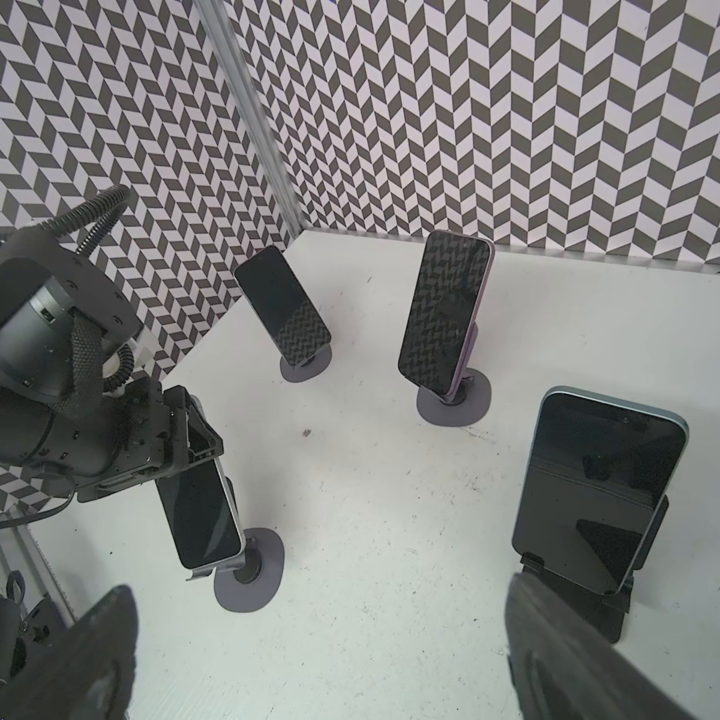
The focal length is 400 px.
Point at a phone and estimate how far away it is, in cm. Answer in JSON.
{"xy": [608, 446], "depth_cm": 23.8}
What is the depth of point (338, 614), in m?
0.38
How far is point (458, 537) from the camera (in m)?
0.38
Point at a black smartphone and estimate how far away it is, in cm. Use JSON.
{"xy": [284, 308], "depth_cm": 54.0}
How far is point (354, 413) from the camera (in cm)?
51.5
